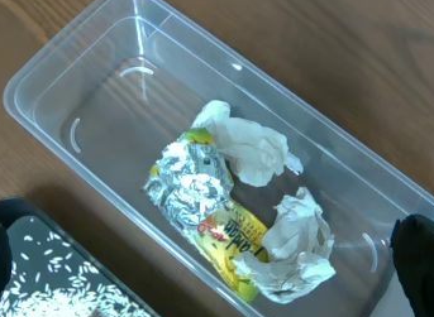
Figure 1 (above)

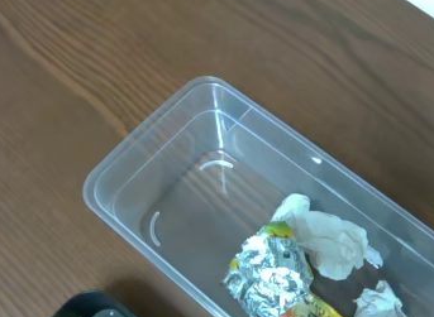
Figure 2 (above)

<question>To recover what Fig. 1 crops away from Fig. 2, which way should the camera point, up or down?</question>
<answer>up</answer>
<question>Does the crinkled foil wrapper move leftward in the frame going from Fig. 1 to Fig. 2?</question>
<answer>no</answer>
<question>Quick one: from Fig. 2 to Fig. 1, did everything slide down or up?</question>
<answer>up</answer>
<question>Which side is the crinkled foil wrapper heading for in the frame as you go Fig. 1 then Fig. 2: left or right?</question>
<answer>right</answer>
